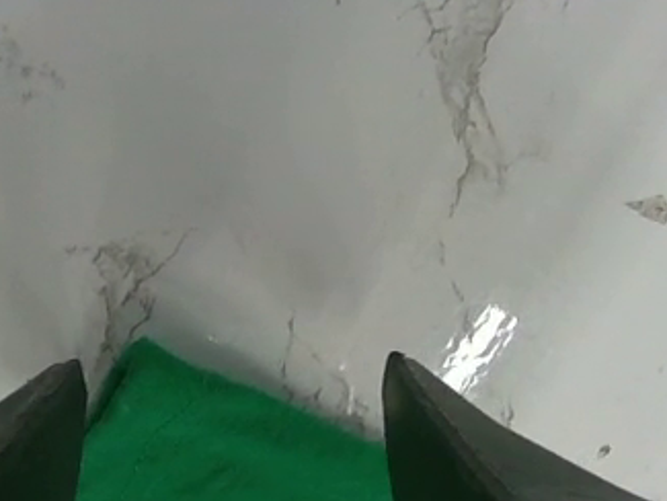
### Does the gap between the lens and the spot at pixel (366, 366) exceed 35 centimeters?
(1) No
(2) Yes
1

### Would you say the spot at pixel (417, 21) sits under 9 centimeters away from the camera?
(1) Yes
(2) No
2

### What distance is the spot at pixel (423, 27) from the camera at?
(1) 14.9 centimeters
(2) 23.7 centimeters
1

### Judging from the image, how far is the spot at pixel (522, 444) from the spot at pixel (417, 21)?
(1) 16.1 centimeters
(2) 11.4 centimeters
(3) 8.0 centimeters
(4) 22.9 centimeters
3

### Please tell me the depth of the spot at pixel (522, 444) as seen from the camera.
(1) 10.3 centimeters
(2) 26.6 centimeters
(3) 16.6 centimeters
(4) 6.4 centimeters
1

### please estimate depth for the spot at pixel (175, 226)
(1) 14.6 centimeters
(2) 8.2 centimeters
1

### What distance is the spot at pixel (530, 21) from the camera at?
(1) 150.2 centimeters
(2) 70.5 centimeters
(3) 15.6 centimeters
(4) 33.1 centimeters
3

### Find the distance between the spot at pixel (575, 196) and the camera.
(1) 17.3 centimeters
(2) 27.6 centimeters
1

